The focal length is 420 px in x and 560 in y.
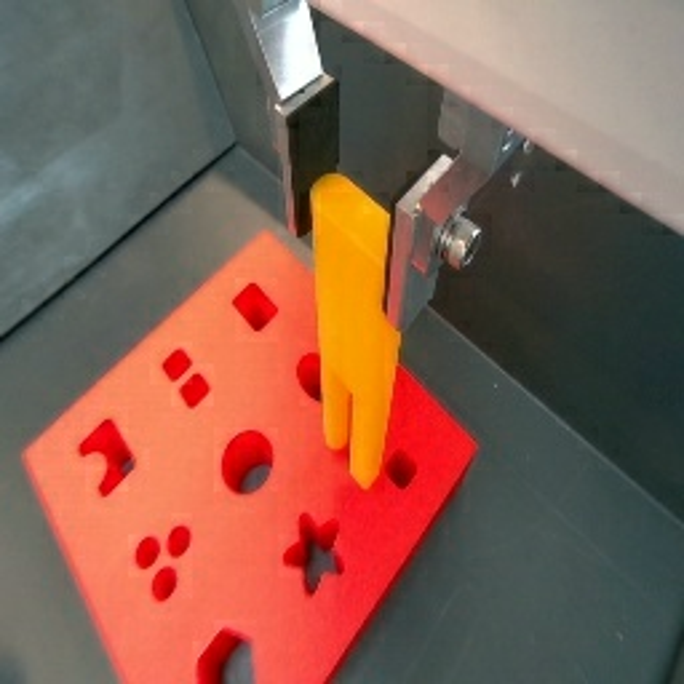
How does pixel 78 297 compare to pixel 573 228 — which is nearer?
pixel 573 228

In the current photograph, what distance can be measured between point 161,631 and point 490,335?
11.46 inches

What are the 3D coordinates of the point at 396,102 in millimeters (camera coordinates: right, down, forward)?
(47, -135, 312)

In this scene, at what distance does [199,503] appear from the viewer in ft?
0.895

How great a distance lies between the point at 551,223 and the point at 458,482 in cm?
14.3

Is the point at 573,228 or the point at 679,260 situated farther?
the point at 573,228

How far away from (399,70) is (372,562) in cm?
25.1

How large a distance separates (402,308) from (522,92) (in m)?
0.066

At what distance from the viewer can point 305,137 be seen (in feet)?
0.447

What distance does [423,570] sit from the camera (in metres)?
0.296

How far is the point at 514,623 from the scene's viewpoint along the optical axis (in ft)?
0.917

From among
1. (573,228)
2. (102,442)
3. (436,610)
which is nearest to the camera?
(573,228)

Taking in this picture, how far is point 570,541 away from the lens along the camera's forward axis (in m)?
0.300

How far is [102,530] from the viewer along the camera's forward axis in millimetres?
268

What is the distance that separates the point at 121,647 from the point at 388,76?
330 mm

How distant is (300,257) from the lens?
1.407 ft

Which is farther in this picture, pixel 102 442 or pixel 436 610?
pixel 102 442

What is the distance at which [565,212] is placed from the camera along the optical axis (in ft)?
0.846

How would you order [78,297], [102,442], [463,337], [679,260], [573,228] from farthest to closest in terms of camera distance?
[78,297], [463,337], [102,442], [573,228], [679,260]

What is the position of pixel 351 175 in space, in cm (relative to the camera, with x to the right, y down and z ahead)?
(1.6, -11.7, 38.9)

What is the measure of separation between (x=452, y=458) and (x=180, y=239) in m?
0.328

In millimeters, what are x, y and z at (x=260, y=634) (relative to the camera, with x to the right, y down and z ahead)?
(-43, 127, 239)

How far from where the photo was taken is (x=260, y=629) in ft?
0.790
